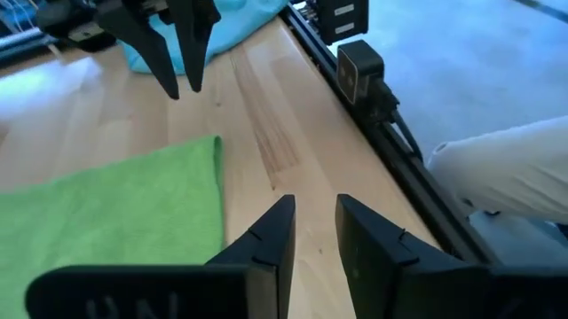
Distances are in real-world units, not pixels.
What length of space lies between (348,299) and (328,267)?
0.024 metres

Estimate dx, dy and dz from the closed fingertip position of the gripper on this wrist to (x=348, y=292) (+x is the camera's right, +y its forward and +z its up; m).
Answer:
(0.031, 0.078, -0.067)

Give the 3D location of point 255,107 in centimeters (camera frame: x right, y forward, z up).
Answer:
(-3.6, 33.0, 6.3)

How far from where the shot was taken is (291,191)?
247 millimetres

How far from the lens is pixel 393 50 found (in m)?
1.808

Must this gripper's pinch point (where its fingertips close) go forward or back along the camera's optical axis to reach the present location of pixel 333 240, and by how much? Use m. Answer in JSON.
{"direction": "forward", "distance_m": 0.103}

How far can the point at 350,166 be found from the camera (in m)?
0.254

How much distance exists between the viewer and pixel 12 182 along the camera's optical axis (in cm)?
32.7

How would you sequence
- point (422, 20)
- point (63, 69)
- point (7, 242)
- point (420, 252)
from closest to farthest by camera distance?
point (420, 252) → point (7, 242) → point (63, 69) → point (422, 20)

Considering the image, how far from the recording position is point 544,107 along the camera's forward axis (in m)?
1.301

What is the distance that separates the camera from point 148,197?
0.273m

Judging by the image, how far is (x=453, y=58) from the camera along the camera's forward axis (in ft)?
5.424

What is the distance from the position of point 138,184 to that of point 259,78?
191mm

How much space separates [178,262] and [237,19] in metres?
0.389

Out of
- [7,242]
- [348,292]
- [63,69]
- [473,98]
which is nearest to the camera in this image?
[348,292]

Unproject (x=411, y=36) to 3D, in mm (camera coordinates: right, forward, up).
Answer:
(822, 1875, 828)

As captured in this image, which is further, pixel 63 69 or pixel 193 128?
pixel 63 69

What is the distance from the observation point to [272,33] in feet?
1.441

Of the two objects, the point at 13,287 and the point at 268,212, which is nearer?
the point at 268,212

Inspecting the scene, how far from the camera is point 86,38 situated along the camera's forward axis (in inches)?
9.93

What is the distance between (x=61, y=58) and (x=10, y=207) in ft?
1.186

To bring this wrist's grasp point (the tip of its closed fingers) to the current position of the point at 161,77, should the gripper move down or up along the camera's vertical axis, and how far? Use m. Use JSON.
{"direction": "up", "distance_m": 0.090}

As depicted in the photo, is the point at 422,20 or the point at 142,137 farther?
the point at 422,20

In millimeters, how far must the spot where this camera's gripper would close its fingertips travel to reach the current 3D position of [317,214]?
122

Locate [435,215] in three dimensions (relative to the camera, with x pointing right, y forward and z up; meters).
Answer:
(0.107, 0.206, -0.039)

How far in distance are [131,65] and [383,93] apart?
0.386m

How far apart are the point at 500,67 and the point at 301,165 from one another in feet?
5.832
